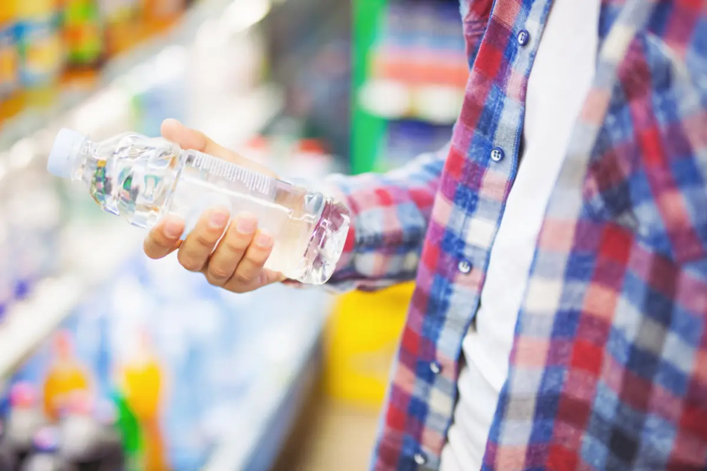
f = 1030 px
Q: Estimate the distance from the camera to the point at (10, 172). Give it in centimetres.
A: 84.8 cm.
Q: between the point at (44, 208) and the white bottle cap which is further from camera
A: The point at (44, 208).
Q: What distance separates the clear plastic water bottle @ (202, 188) from the camera in centimetres?
A: 70.4 cm.
Q: How far is the clear plastic water bottle @ (202, 188) located from the point at (44, 208) in centimetres?
A: 25.9 cm.
Q: Is the point at (71, 147) at less than 50 cm from the camera? Reply YES or NO.
A: NO.
